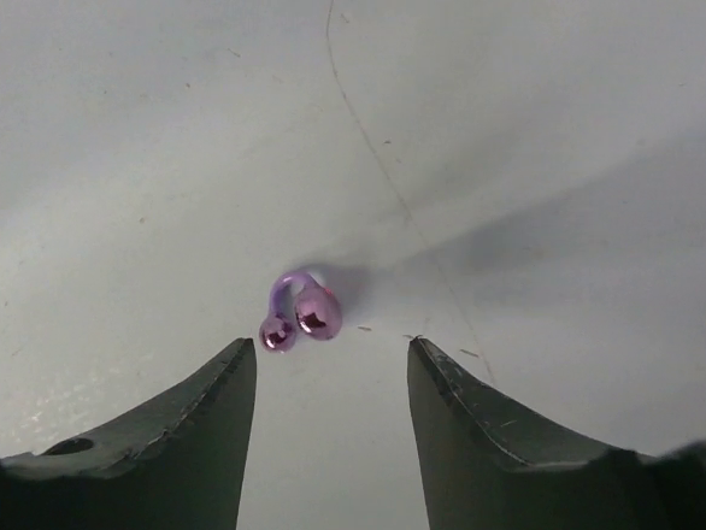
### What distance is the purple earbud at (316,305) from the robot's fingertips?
That's about 21 millimeters.

